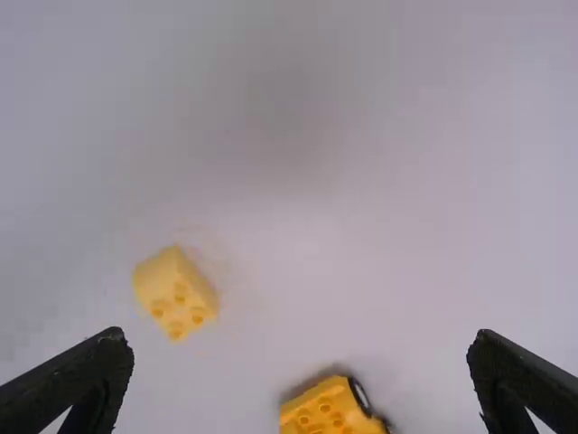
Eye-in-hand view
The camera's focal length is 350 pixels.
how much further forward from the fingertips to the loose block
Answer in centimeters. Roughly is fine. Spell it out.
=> Nine centimetres
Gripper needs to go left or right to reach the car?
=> Right
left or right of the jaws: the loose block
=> Left
